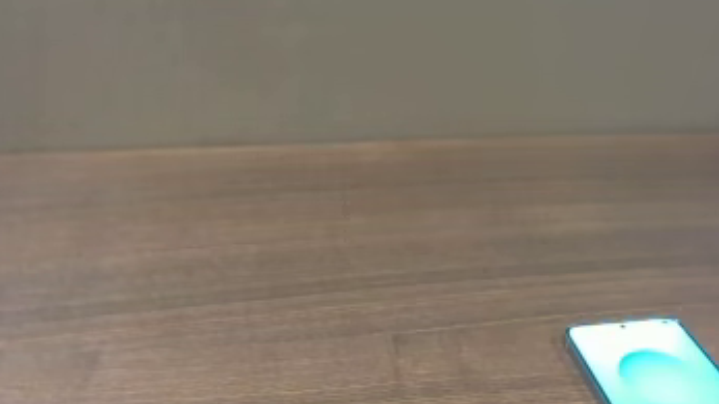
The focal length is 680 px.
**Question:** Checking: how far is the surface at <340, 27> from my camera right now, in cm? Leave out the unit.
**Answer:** 58.3

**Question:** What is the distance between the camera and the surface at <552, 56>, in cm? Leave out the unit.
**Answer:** 61.9

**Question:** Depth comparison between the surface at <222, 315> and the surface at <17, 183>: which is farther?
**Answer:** surface at <17, 183>

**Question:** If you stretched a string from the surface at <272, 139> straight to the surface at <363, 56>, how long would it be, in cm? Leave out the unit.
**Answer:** 11.3

